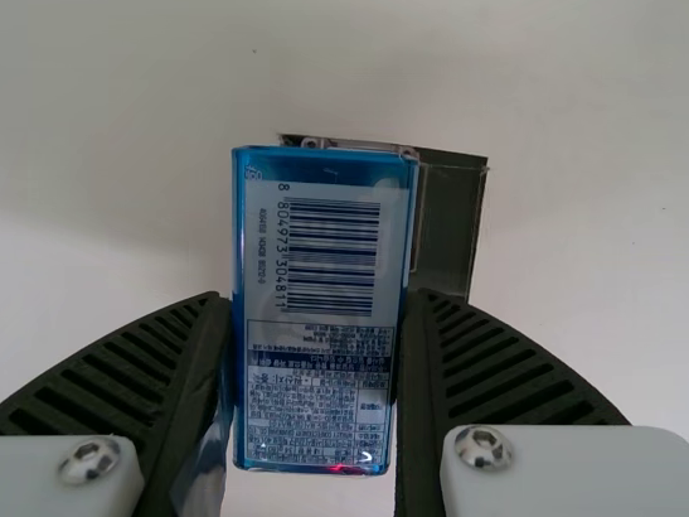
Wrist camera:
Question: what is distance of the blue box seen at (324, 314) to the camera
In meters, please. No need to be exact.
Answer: Approx. 0.11 meters

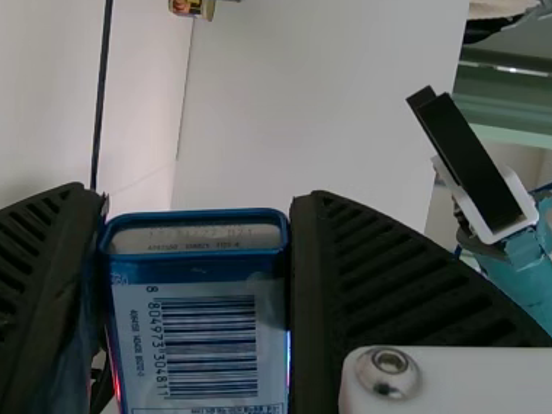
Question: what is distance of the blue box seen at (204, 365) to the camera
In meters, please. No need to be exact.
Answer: Approx. 0.12 meters

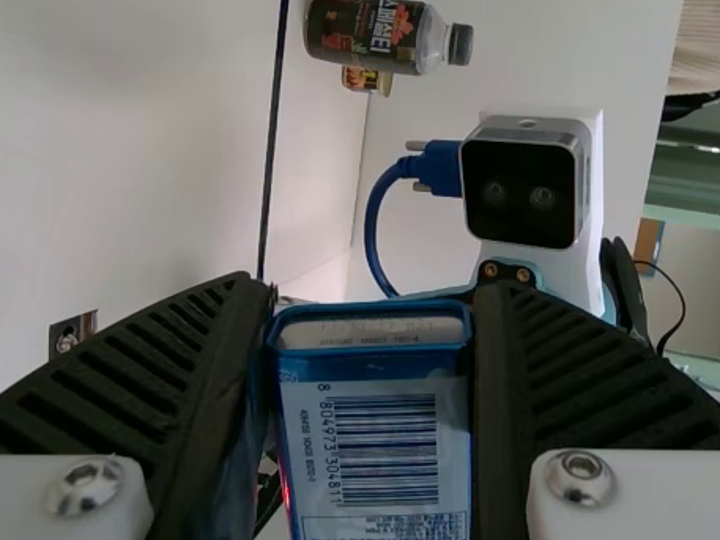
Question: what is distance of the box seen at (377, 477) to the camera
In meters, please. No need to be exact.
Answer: Approx. 0.12 meters

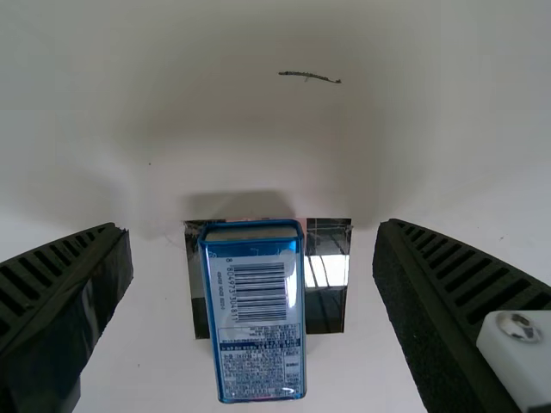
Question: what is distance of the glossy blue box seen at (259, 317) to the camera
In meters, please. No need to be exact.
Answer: Approx. 0.13 meters

